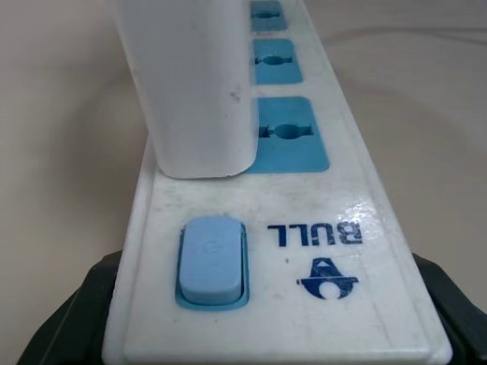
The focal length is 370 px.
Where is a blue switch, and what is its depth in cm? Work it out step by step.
Position in the image: (210, 261)
Endpoints: (212, 215), (212, 310)
Size in the image = 310 - 215 = 95 px
Physical size ≈ 1.8 cm
Depth = focal length × physical size / size in the image = 370 × 1.8 / 95 = 7.0 cm
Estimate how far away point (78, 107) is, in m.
0.174
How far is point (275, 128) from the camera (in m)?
0.092
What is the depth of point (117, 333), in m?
0.061
